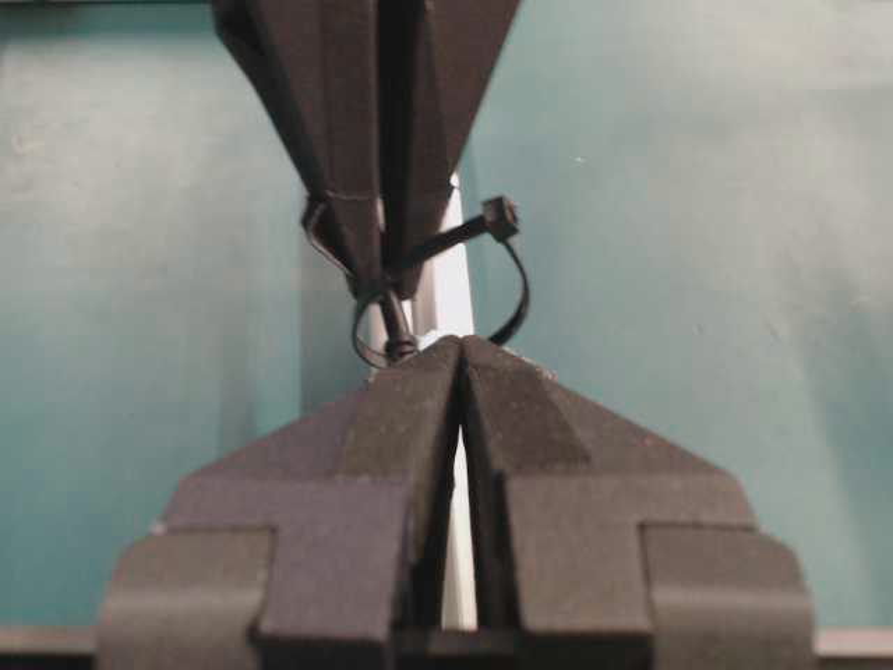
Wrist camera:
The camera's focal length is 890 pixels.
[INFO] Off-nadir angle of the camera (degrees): 29°
